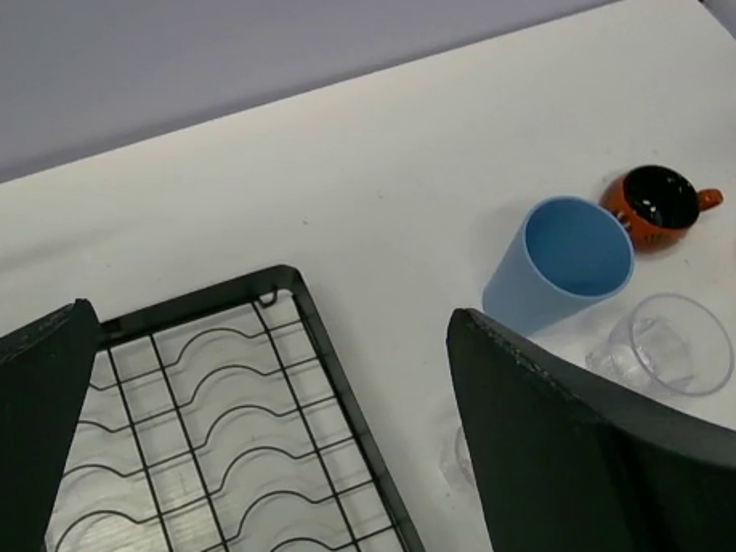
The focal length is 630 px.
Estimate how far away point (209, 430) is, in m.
0.50
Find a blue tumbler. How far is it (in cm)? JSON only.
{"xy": [570, 257], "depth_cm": 52.9}
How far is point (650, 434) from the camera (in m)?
0.07
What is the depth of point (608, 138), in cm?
68.5
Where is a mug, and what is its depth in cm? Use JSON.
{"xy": [655, 201], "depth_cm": 60.6}
